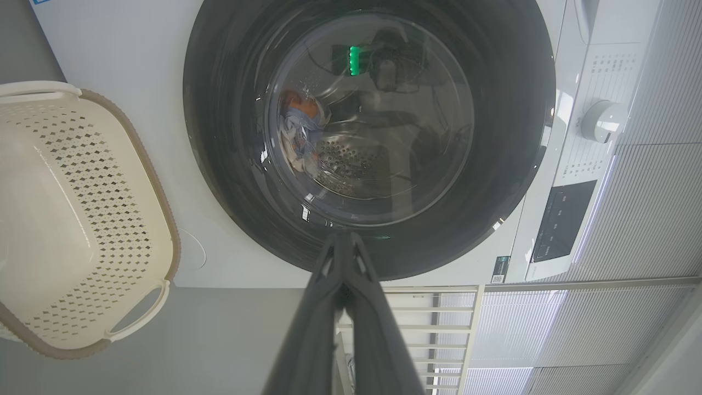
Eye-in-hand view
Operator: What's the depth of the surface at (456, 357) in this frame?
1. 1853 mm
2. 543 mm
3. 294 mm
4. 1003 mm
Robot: 1. 1853 mm
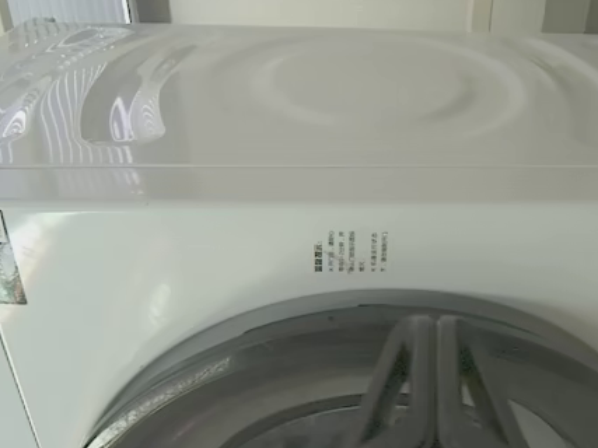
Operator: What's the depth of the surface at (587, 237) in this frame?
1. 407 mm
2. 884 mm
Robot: 1. 407 mm
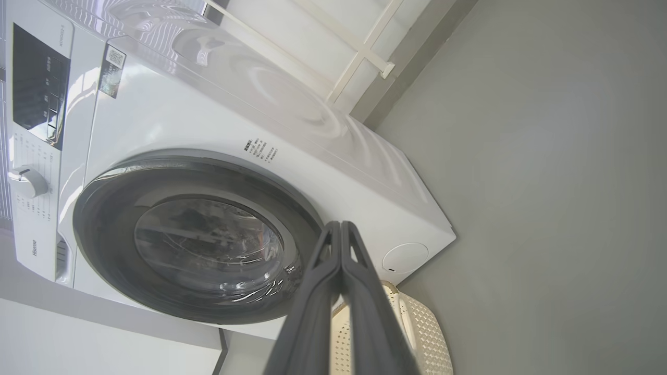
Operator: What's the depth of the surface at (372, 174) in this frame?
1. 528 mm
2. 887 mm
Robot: 1. 528 mm
